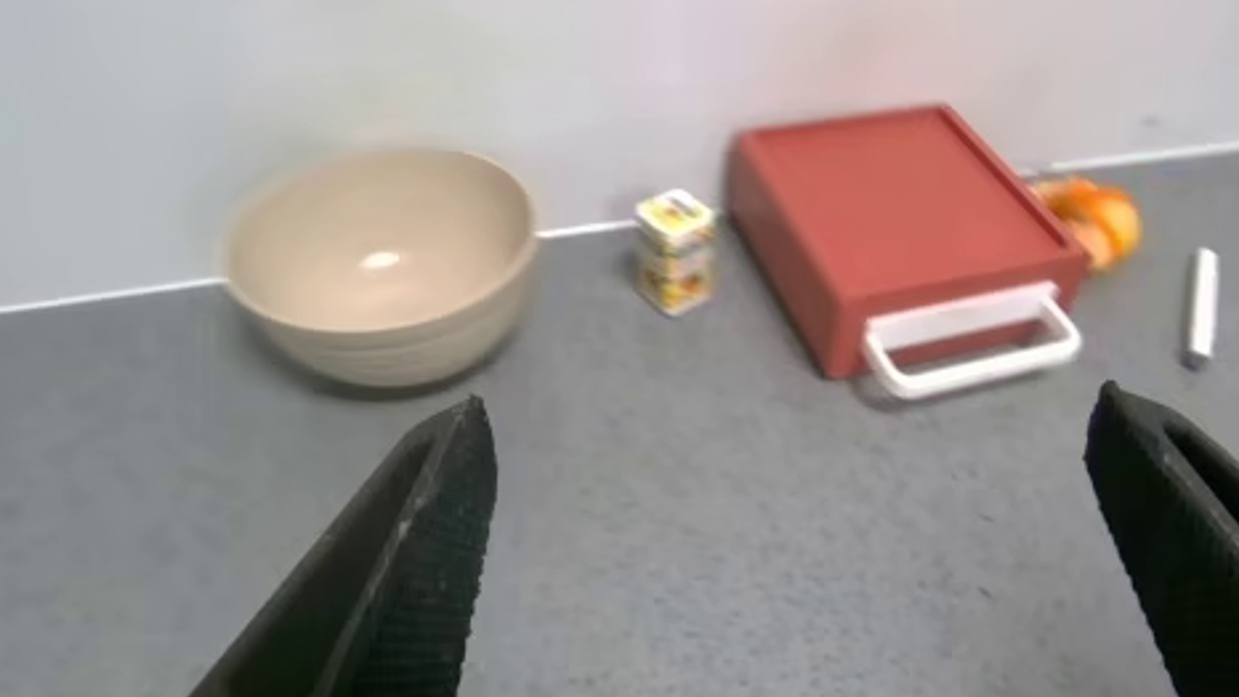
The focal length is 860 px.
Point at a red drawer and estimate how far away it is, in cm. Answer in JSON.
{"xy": [913, 227], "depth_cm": 62.0}
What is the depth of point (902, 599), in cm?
50.8
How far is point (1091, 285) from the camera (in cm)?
70.6
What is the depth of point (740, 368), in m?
0.622
